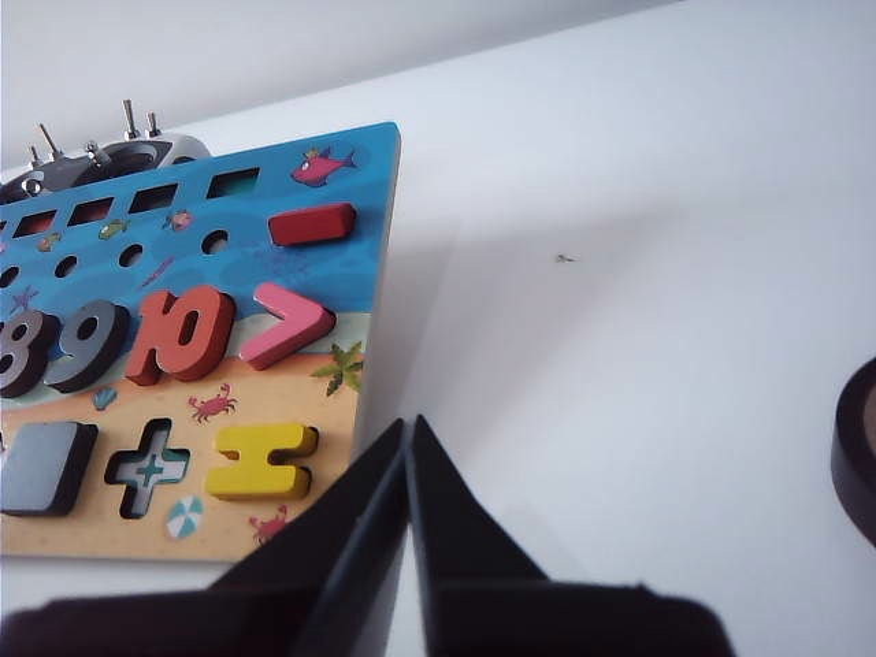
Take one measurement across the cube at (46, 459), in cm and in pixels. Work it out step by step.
Physical size ≈ 3.5 cm
Opposite edges: (28, 515), (58, 424)
Size in pixels = √((58 - 28)² + (515 - 424)²) = 96 px
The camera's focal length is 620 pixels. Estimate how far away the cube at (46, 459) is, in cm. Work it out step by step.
Depth = focal length · physical size / size in pixels = 620 · 3.5 / 96 = 22.6 cm
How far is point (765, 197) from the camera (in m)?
0.282
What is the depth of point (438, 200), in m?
0.360
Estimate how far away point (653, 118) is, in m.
0.358
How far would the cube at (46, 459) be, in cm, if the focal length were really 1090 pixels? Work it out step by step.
Depth = focal length · physical size / size in pixels = 1090 · 3.5 / 96 = 39.7 cm
